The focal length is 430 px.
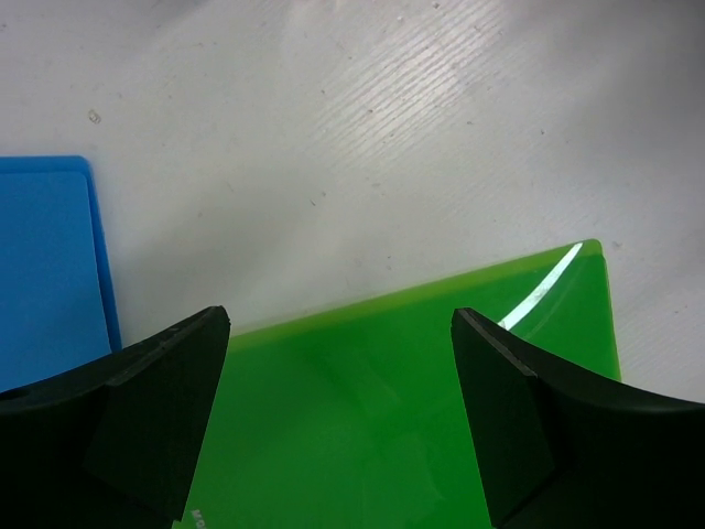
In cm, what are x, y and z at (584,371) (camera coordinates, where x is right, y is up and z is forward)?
(4.8, -2.1, 9.0)

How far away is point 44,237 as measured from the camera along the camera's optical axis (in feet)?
0.744

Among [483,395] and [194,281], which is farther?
[194,281]

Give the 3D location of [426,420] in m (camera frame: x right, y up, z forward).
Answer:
(0.046, -0.096, 0.274)

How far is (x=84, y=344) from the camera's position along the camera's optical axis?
0.241 m

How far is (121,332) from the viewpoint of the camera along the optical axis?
24.9 centimetres

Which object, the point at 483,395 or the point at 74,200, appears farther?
the point at 74,200

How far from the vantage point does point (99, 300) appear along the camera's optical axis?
236mm

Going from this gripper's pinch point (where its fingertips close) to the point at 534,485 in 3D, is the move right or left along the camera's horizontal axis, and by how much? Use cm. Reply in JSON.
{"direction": "right", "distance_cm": 4.1}

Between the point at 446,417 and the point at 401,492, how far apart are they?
61 millimetres

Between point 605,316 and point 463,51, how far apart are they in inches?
7.26

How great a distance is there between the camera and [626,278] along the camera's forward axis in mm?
270

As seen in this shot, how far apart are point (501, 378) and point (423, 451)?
201 mm

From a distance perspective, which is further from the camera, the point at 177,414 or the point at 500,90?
the point at 500,90

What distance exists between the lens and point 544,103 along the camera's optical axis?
0.240 metres

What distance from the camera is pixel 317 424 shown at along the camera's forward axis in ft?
0.878

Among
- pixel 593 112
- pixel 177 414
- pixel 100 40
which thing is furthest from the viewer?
pixel 593 112

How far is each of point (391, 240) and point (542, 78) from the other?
123 mm

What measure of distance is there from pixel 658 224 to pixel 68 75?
343mm

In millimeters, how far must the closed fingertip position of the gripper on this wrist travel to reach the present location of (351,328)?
109

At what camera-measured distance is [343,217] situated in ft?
0.805

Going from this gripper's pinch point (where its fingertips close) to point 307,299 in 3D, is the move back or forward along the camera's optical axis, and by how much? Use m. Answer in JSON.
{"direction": "forward", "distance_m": 0.105}

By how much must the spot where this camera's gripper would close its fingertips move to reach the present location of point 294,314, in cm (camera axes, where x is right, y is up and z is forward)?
(-3.0, -1.0, 10.6)

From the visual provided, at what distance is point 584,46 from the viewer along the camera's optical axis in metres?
0.235

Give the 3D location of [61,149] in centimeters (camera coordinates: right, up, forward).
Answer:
(-15.4, 6.4, 22.3)

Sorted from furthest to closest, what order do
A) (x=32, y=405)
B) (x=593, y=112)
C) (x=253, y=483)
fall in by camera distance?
1. (x=253, y=483)
2. (x=593, y=112)
3. (x=32, y=405)

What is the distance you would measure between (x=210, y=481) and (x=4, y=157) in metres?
0.217
